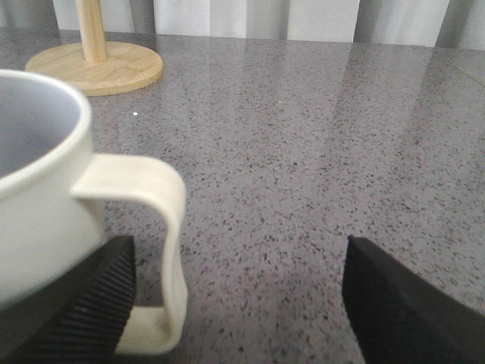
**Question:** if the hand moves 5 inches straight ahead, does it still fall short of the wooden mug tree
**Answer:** yes

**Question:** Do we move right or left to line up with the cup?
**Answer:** left

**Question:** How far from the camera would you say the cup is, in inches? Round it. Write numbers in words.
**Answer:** four inches

